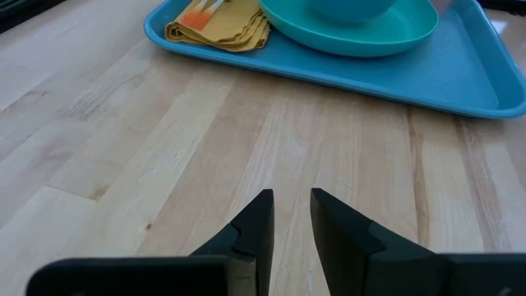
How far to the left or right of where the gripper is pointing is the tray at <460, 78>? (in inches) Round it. 9 in to the right
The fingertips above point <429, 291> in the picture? yes
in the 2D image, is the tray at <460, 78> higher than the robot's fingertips yes
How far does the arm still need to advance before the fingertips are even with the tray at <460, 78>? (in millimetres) 240 mm
